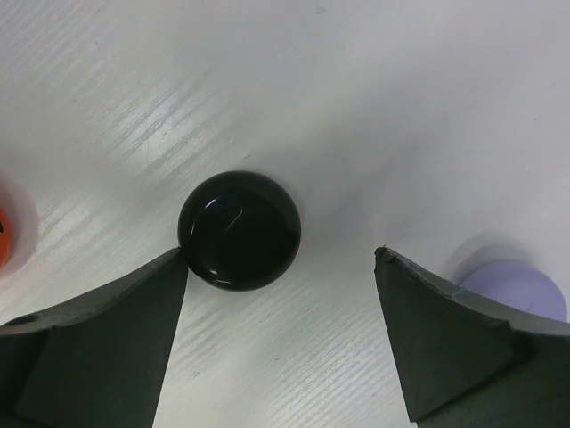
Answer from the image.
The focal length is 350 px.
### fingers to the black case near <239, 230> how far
2.5 cm

